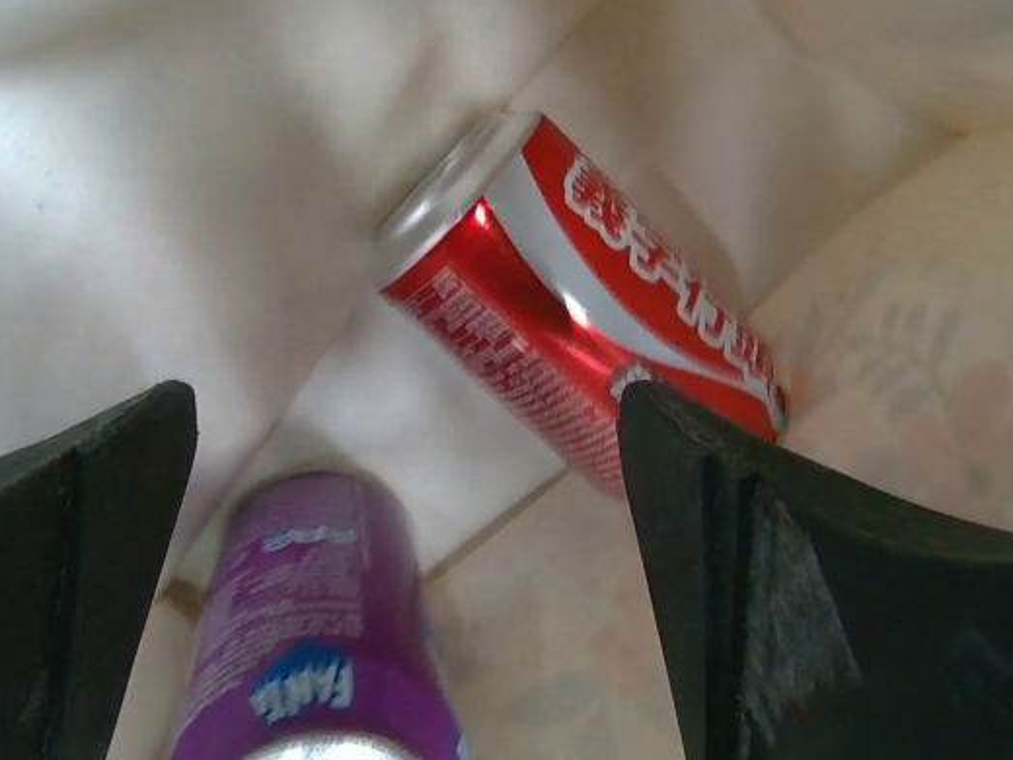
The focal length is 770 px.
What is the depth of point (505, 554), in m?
0.253
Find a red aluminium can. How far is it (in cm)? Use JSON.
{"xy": [517, 254], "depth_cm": 18.2}
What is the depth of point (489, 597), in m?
0.246
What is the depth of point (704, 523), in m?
0.104
